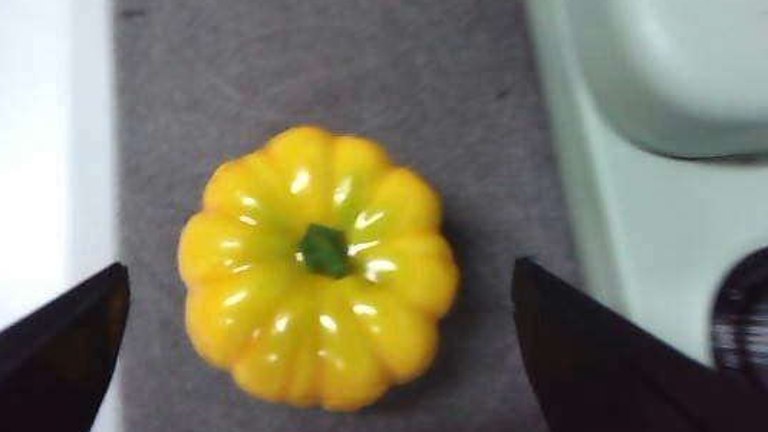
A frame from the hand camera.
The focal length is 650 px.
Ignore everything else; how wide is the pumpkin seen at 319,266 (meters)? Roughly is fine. 0.07 m
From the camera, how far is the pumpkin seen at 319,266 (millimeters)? 157 mm
